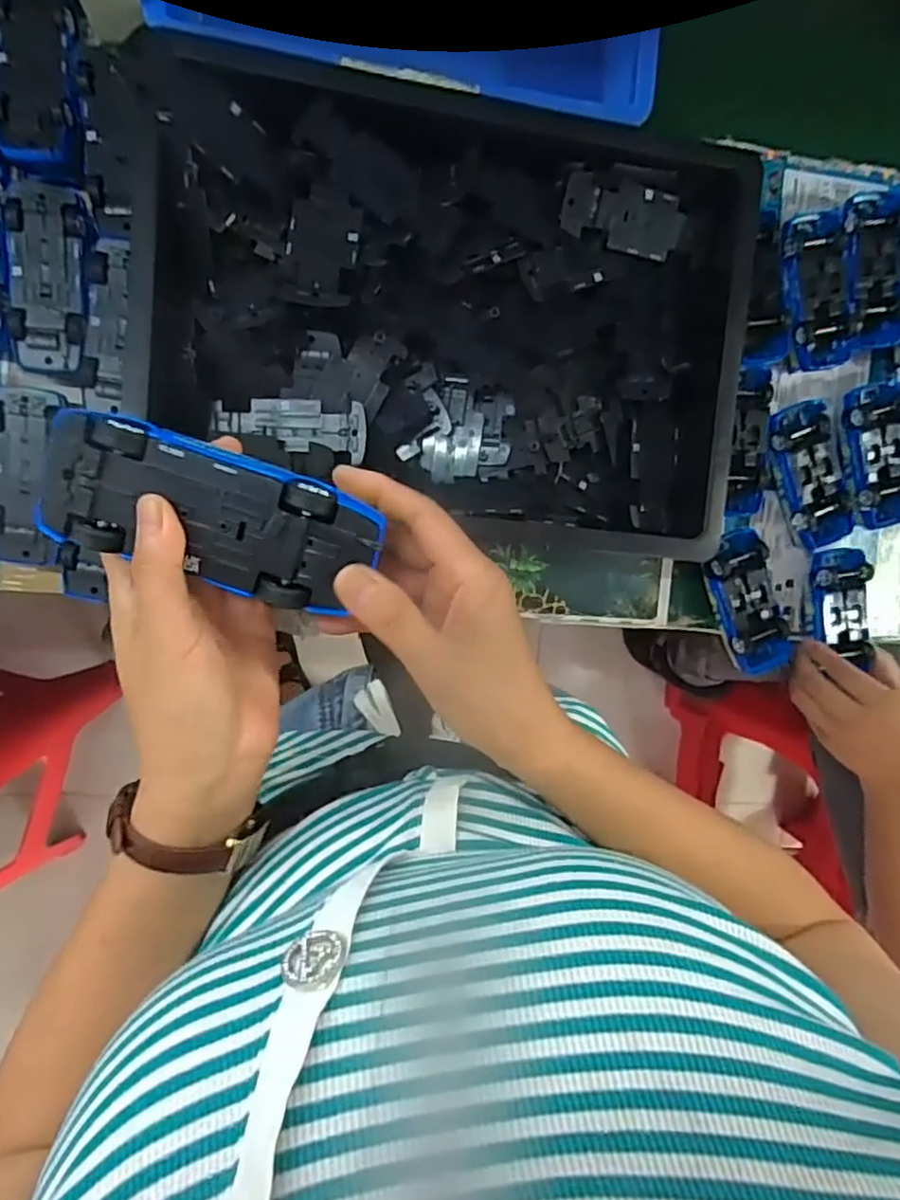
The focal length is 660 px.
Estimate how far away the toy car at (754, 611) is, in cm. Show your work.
Edges: (728, 532), (770, 676)
Actual size ≈ 13.7 cm
Size in the image = √((770 - 728)² + (676 - 532)²) = 150 px
Depth = focal length × actual size / size in the image = 660 × 13.7 / 150 = 60.3 cm
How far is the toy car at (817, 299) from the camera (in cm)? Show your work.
Edges: (810, 212), (822, 370)
Actual size ≈ 14.3 cm
Size in the image = √((822 - 810)² + (370 - 212)²) = 158 px
Depth = focal length × actual size / size in the image = 660 × 14.3 / 158 = 59.7 cm
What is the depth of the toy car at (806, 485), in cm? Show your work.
Edges: (793, 404), (825, 547)
Actual size ≈ 13.6 cm
Size in the image = √((825 - 793)² + (547 - 404)²) = 147 px
Depth = focal length × actual size / size in the image = 660 × 13.6 / 147 = 61.1 cm
